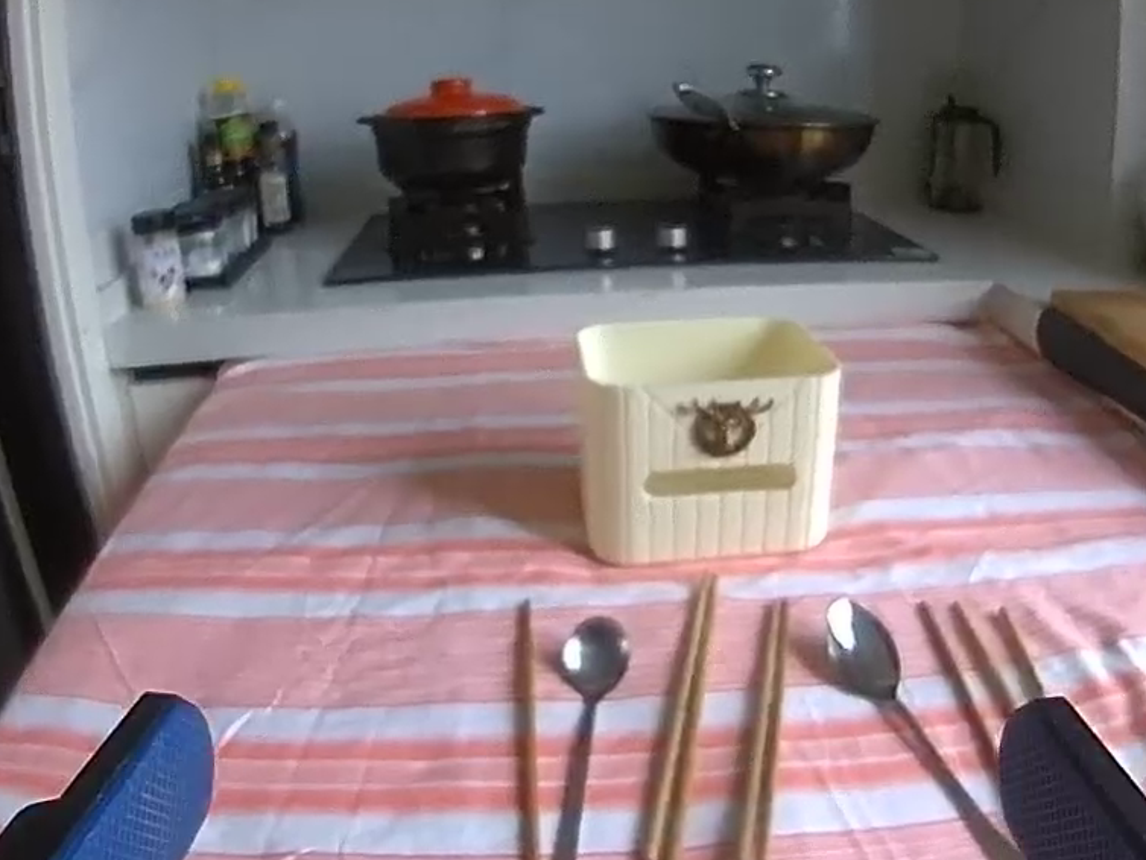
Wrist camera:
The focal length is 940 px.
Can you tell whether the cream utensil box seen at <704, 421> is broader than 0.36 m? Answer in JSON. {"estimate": false}
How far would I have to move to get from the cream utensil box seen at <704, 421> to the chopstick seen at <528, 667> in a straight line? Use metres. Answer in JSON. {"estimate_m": 0.178}
